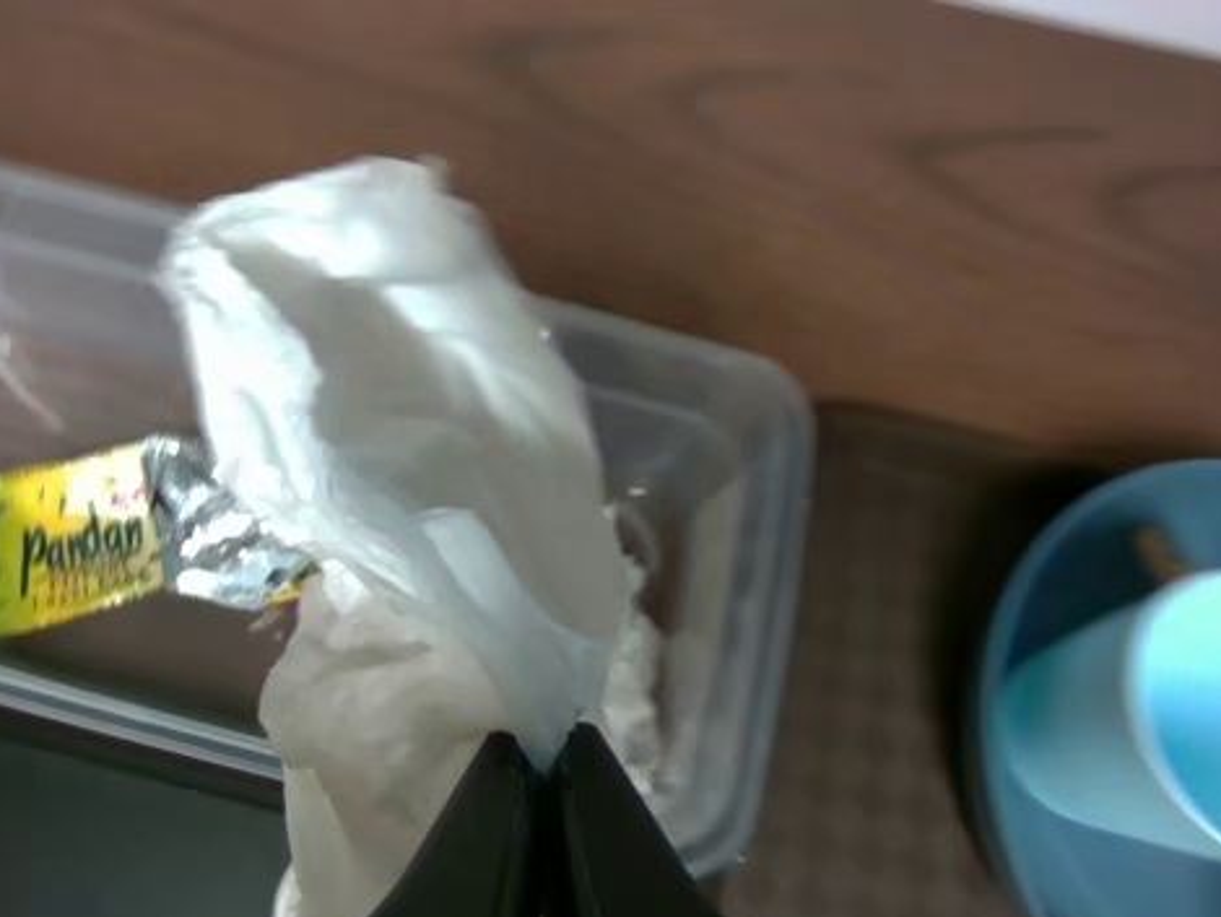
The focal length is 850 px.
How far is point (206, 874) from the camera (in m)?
0.262
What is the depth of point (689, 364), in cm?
23.5
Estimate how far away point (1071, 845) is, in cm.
28.0
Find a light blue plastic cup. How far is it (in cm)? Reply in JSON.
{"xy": [1180, 718], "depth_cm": 25.5}
